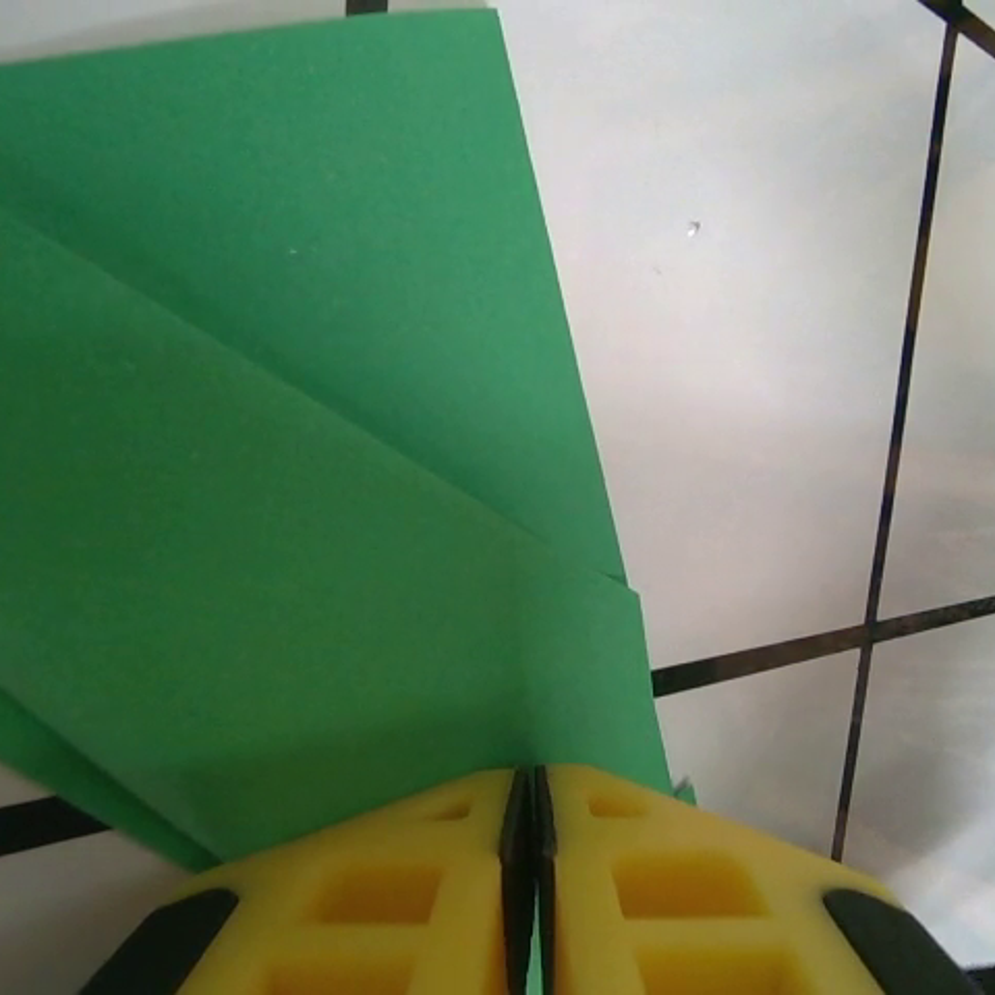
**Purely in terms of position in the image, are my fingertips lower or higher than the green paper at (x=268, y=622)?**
lower

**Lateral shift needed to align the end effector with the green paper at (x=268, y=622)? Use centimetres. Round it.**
left: 2 cm

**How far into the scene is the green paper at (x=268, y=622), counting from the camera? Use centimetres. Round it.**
around 7 cm

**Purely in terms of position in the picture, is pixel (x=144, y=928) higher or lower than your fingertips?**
lower

